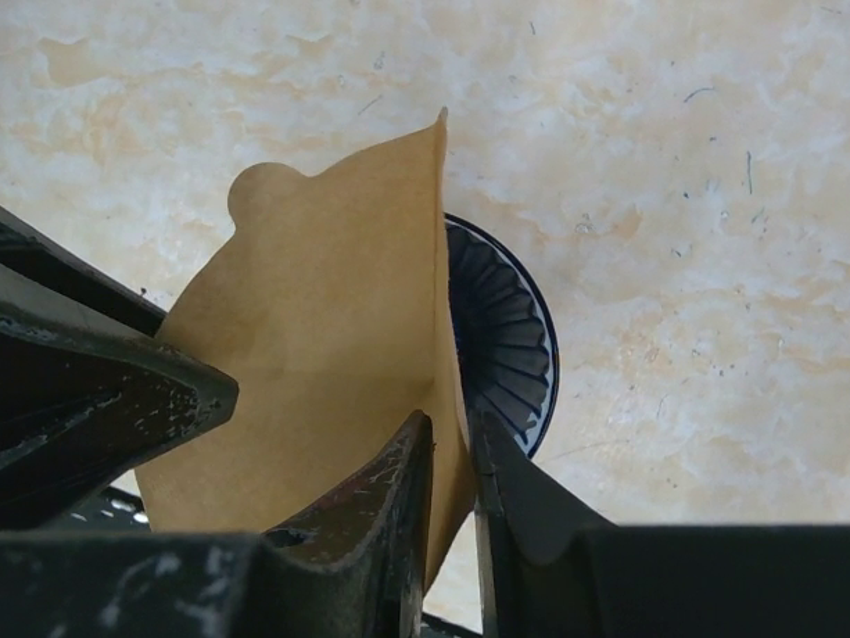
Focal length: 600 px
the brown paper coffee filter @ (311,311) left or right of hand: Left
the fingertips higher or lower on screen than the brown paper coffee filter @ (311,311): Lower
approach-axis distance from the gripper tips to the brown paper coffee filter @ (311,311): 0.014 metres
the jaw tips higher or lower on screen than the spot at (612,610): Higher
